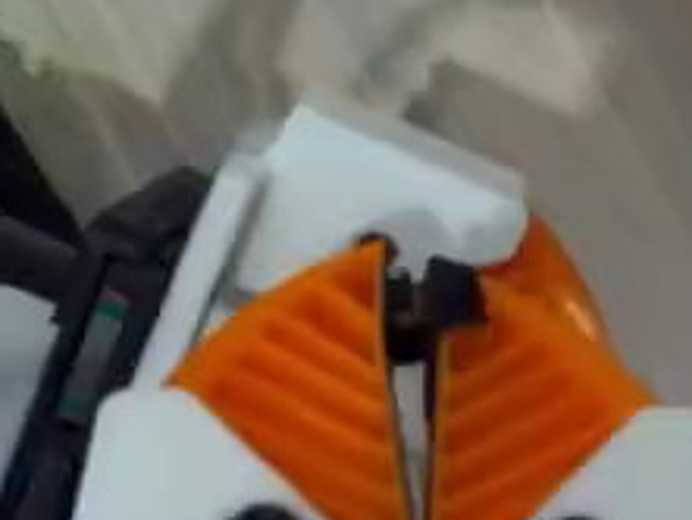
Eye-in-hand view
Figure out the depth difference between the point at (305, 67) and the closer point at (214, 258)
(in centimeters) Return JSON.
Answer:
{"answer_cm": 18.6}
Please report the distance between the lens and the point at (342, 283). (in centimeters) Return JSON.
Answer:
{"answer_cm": 17.9}
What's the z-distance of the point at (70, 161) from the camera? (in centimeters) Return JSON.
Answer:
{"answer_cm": 43.6}
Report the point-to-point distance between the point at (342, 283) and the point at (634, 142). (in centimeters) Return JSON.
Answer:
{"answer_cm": 23.4}
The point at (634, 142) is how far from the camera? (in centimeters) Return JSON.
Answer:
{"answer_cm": 38.7}
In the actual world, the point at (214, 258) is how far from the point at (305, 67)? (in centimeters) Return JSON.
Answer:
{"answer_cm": 19.9}
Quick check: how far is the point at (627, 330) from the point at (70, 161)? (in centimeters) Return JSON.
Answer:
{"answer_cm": 21.5}
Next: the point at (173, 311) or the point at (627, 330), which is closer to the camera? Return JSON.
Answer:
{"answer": "point at (173, 311)"}
